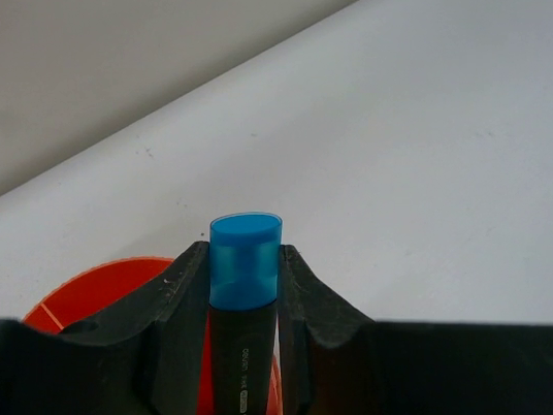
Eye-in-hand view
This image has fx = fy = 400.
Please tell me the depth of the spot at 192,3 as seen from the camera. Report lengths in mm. Looks like 358mm.
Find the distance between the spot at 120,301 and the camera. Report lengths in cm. Around 9.0cm.
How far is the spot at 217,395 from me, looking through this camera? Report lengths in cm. Its depth is about 16.1cm.
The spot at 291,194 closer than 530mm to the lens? Yes.
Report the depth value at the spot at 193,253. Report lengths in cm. The camera is 13.1cm from the spot at 193,253.
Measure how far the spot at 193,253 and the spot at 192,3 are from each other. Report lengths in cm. That's roughly 30.6cm.
